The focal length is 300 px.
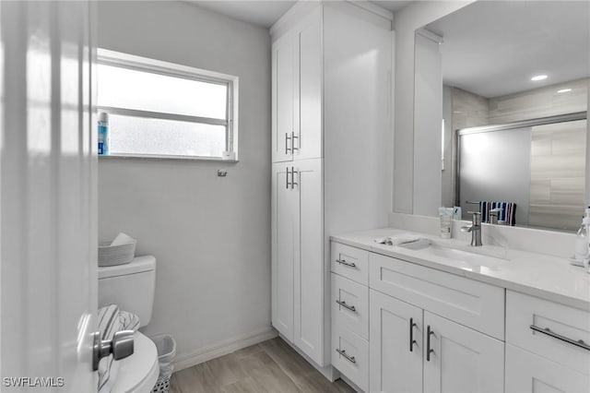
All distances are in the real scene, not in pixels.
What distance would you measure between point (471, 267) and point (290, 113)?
1460mm

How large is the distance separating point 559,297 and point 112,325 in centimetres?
175

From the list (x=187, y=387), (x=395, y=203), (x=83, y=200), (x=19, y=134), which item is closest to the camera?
(x=19, y=134)

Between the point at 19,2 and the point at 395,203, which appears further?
the point at 395,203

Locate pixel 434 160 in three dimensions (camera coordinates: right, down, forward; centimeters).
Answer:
(91, -23, 196)

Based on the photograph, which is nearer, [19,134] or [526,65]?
[19,134]

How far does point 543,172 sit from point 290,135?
144cm

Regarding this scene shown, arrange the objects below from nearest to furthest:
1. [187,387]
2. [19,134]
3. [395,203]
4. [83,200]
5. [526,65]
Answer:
1. [19,134]
2. [83,200]
3. [526,65]
4. [187,387]
5. [395,203]

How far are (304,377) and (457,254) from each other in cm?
122

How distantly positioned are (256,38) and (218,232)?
1.51m

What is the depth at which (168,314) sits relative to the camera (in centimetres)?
201

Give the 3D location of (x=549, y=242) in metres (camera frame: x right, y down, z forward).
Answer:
(1.21, 0.22, 1.43)

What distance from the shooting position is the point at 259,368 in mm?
2031

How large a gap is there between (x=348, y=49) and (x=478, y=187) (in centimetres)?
117

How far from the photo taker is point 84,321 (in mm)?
477

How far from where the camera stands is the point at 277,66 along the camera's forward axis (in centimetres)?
228

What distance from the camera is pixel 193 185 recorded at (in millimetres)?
2082

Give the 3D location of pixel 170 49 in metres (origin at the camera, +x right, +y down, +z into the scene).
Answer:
(-0.83, -0.98, 2.00)

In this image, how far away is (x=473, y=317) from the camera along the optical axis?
3.86 ft

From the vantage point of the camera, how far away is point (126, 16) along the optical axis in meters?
1.85

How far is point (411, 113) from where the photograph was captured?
6.72 feet

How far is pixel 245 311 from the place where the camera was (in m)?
2.31

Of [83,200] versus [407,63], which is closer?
[83,200]
